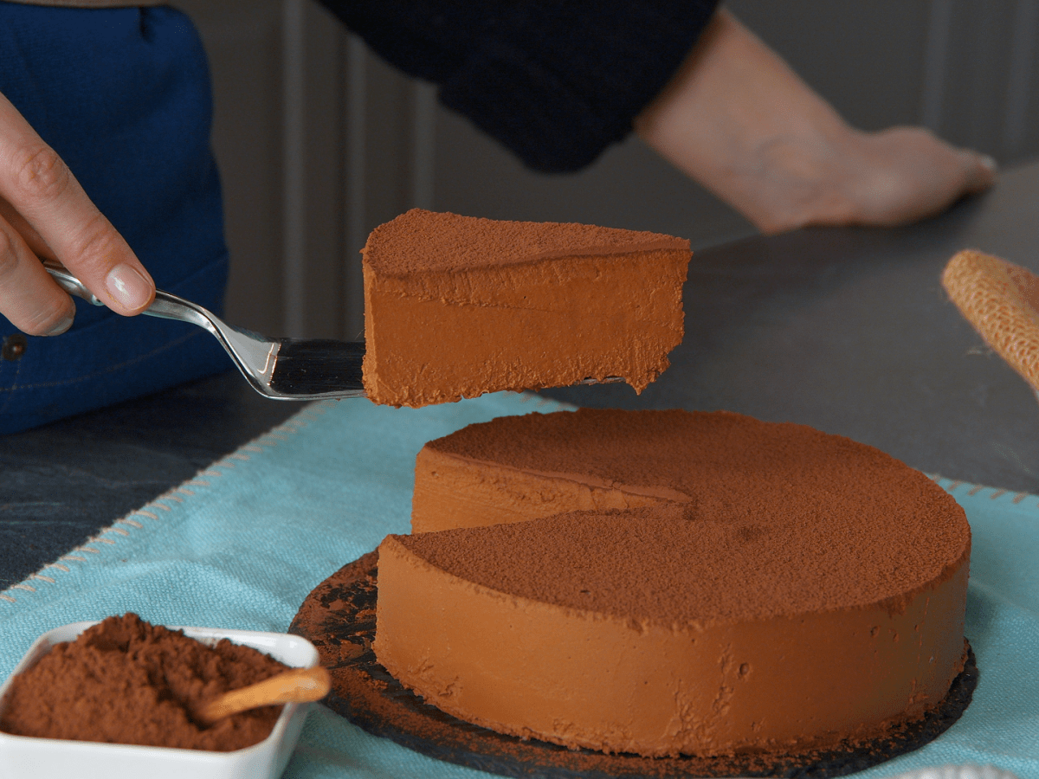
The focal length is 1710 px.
distance camera the surface at <125, 516>
Answer in inches. Roughly is fine. Return JSON.
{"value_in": 26}
Which lies at a shorter distance from the camera: the cake server at <268, 353> or the wooden spoon? Return JSON.
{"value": "wooden spoon"}
Estimate depth: the chocolate cake at <674, 583>. Answer in inches. Roughly is fine. Return JSON.
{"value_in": 20}
What's the camera's distance to the surface at <873, 554> in inches? Roughly is fine. Return JSON.
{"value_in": 21}
Estimate depth: the slice of chocolate cake at <515, 305>. Answer in inches. Roughly is fine. Return JSON.
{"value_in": 22}
Which one is deeper in the image, the surface at <543, 612> or the surface at <1011, 570>? Return JSON.
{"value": "surface at <1011, 570>"}
